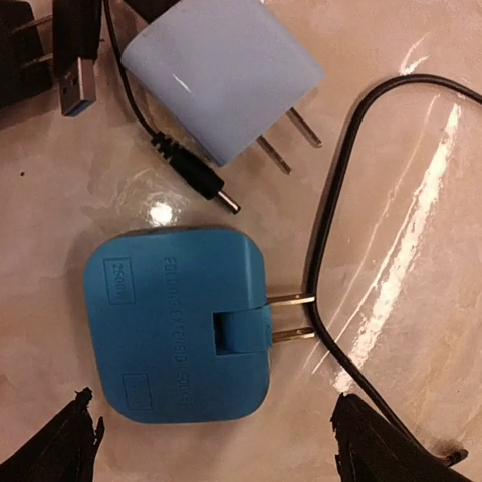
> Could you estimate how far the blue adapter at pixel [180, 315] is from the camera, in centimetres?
Depth: 10.5 centimetres.
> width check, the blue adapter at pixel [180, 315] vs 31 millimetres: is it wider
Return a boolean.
true
